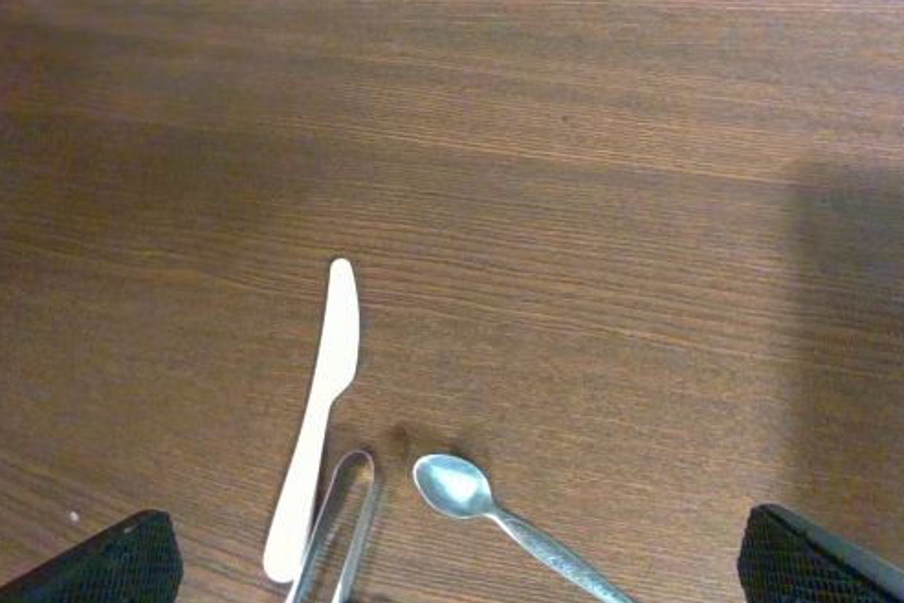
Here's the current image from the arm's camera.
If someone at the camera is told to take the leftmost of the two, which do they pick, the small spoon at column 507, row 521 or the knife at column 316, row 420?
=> the knife
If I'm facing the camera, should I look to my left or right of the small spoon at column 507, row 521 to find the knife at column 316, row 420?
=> right
